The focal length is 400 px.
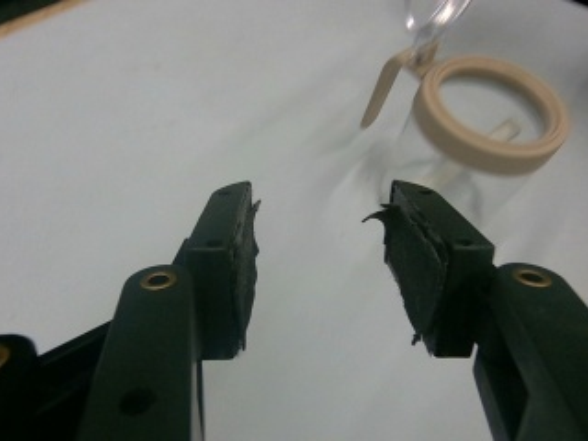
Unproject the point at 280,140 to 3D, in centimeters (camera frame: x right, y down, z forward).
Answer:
(-1.1, -6.2, 31.0)

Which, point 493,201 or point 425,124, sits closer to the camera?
point 425,124

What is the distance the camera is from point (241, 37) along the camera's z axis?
1.245ft

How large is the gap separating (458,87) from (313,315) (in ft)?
0.52

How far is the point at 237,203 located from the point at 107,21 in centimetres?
36.7

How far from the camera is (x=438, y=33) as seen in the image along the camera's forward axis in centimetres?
22.6

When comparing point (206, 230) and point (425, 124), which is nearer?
point (206, 230)

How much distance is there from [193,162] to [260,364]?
150 millimetres

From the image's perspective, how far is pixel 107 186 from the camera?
269mm

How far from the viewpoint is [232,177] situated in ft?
0.94

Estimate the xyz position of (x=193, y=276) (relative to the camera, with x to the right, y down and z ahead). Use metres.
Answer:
(-0.020, 0.011, 0.079)

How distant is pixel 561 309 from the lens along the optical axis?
0.07 m

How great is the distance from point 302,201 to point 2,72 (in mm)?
266

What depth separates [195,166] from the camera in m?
0.29

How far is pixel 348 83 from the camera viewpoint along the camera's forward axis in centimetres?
35.8

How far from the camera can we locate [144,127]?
0.990ft

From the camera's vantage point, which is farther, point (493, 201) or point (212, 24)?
point (212, 24)
